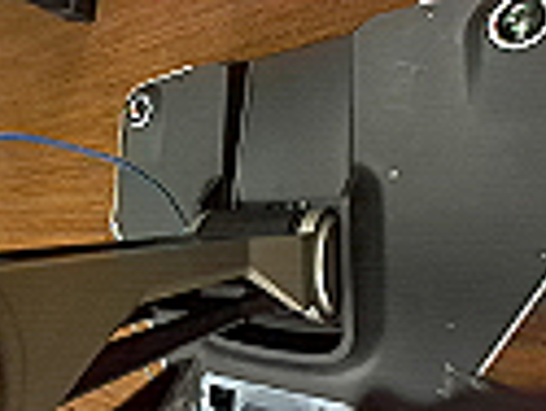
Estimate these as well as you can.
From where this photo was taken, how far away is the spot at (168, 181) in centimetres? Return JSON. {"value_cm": 61.4}
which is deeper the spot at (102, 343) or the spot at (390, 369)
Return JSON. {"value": "spot at (390, 369)"}
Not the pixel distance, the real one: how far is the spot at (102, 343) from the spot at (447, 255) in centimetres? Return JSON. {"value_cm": 33.9}
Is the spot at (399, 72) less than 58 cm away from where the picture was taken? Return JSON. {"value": true}
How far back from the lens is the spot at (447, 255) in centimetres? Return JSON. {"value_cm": 40.8}
